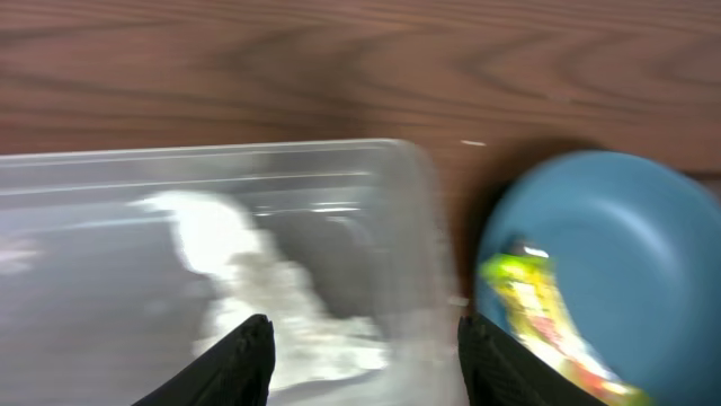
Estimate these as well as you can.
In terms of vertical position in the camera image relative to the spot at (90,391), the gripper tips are further up.
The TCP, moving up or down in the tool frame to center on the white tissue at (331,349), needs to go 4 inches down.
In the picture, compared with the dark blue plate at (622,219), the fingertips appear lower.
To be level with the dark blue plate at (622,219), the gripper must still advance 7 inches.
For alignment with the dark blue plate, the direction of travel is right.
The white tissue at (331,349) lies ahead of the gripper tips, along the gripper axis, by 3 inches.
